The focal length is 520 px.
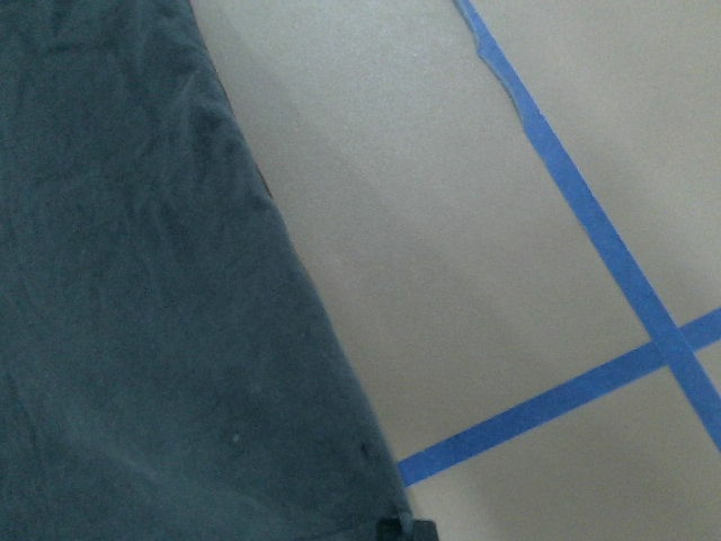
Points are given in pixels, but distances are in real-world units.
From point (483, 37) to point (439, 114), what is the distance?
3.9 centimetres

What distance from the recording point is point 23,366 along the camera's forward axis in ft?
0.786

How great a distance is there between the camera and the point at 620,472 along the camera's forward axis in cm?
18.9

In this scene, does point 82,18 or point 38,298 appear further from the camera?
point 82,18

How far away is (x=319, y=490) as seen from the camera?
0.189 meters

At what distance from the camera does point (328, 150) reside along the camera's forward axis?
0.773 ft

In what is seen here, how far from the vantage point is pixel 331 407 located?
0.196 m

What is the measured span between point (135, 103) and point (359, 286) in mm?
145

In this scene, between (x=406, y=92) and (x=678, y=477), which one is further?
(x=406, y=92)

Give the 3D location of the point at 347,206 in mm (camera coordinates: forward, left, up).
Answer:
(229, 6, 27)

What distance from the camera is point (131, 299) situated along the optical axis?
234mm

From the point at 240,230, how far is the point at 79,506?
13.5 cm

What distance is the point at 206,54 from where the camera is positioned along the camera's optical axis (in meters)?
0.252

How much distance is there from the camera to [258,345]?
213mm

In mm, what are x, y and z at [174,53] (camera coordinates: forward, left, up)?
(251, 91, 104)

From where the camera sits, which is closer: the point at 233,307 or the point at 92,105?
the point at 233,307

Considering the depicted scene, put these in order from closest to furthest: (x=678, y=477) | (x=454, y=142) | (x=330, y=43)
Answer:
(x=678, y=477) → (x=454, y=142) → (x=330, y=43)

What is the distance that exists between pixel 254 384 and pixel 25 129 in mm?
185

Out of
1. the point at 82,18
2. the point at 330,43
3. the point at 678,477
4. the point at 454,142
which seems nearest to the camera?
the point at 678,477

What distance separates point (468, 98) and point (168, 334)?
165mm

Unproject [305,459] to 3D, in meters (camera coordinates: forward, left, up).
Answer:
(0.195, 0.021, -0.071)

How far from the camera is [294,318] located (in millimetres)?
212

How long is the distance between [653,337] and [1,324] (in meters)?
0.286
